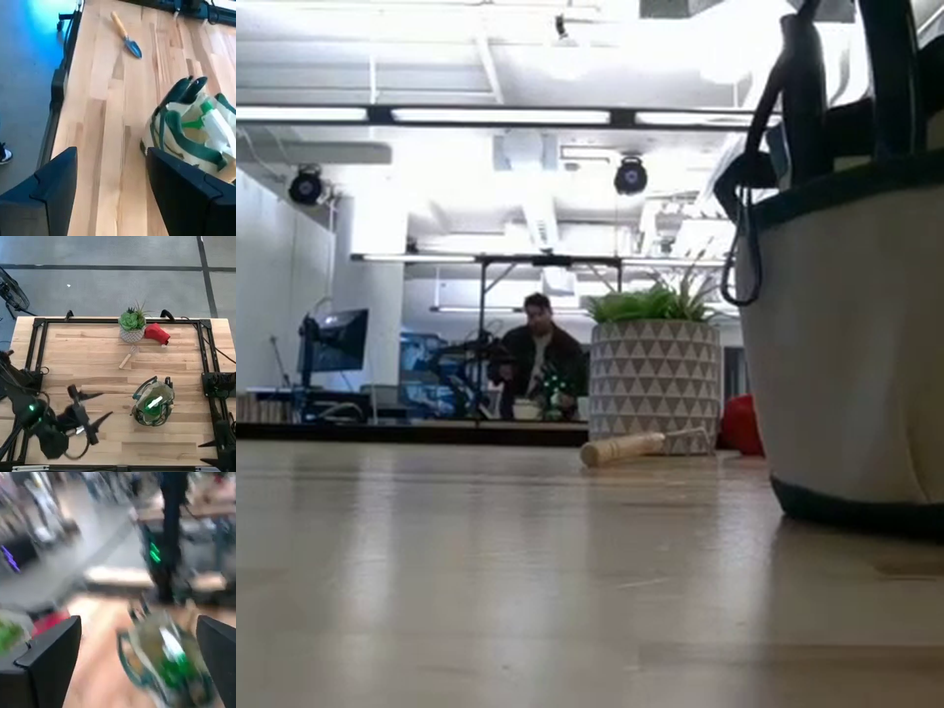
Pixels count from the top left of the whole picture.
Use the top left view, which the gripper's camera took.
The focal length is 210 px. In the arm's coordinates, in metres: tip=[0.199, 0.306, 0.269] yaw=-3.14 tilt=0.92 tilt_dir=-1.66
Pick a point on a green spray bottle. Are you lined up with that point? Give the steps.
Green spray bottle: at (208, 124)
Spot straight below the gripper: (80, 220)
Error right in the picture ≈ 0.173 m
Error up in the picture ≈ 0.115 m
Picture right, in the arm's axes = (cos(yaw), sin(yaw)) = (cos(-3.14), sin(-3.14)) = (-1.000, -0.002)
Picture up, in the arm's axes = (-sin(yaw), cos(yaw)) = (0.002, -1.000)
Move = error right × picture right + error up × picture up = 0.173 × (-1.000, -0.002) + 0.115 × (0.002, -1.000) = (-0.173, -0.115) m
Target = tip + move = (0.199, 0.306) + (-0.173, -0.115) = (0.026, 0.191) m
Length of the move = √((-0.173)² + (-0.115)²) = 0.208 m
Lined up (within 0.02 m)? 0.208 ≥ 0.02, so no
